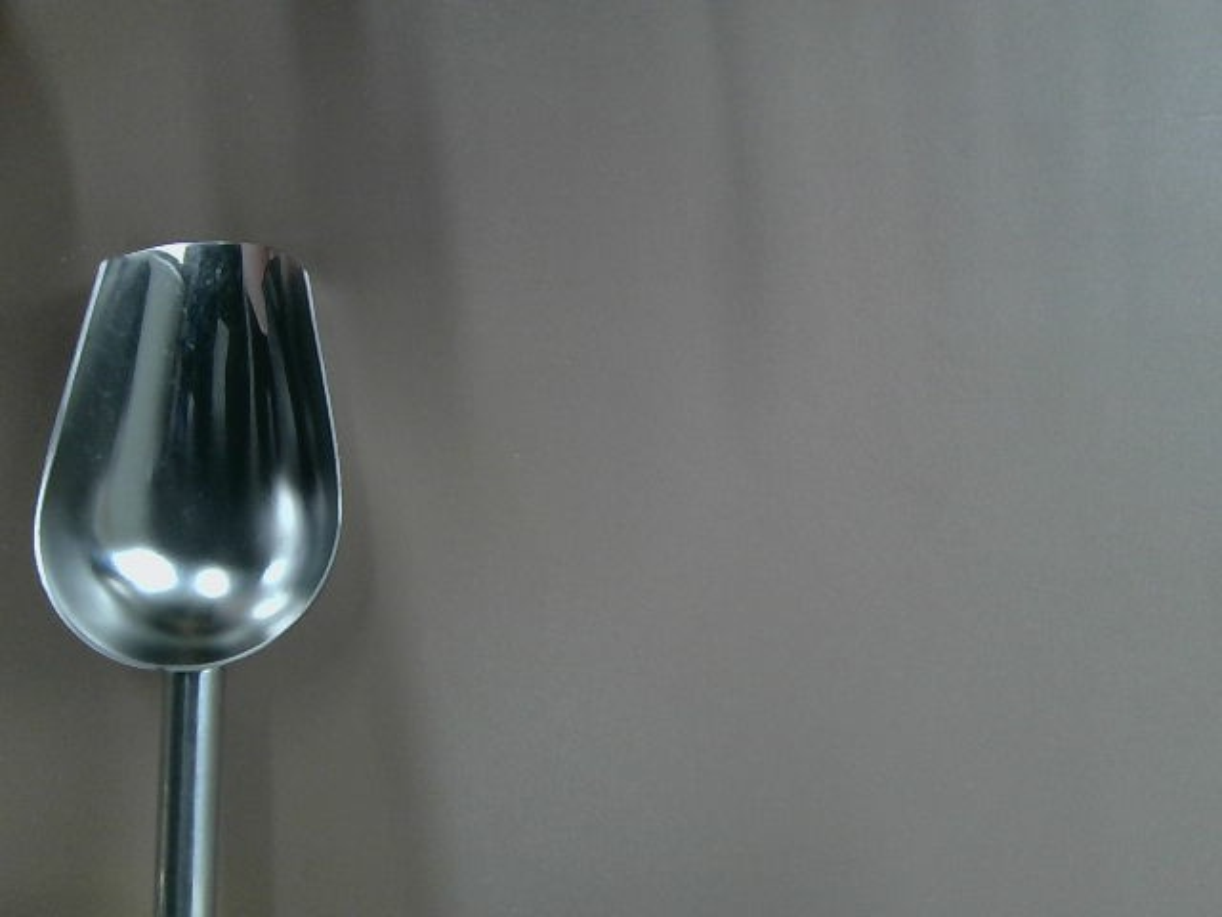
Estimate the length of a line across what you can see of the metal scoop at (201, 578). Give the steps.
True span ≈ 8.9 cm
Edges: (35, 545), (310, 601)
Apparent span = √((310 - 35)² + (601 - 545)²) = 281 px
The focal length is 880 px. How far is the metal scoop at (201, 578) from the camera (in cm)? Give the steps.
Distance from the camera = focal length · true span / apparent span = 880 · 8.9 / 281 = 27.9 cm
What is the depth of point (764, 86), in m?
0.330
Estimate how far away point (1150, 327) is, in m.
0.349
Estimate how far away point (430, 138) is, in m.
0.323
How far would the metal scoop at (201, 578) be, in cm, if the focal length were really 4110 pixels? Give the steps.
Distance from the camera = focal length · true span / apparent span = 4110 · 8.9 / 281 = 130.2 cm
